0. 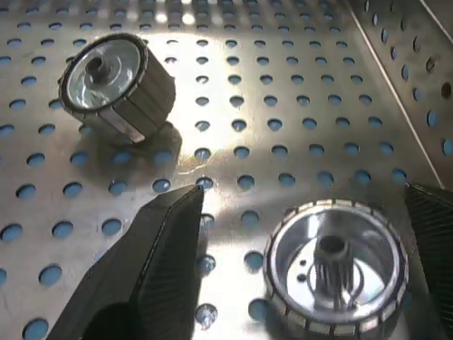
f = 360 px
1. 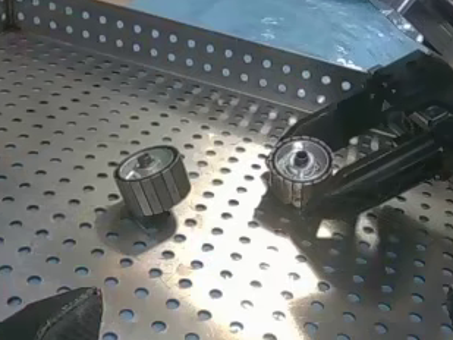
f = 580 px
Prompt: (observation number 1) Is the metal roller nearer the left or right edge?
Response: left

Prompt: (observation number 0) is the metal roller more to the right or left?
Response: left

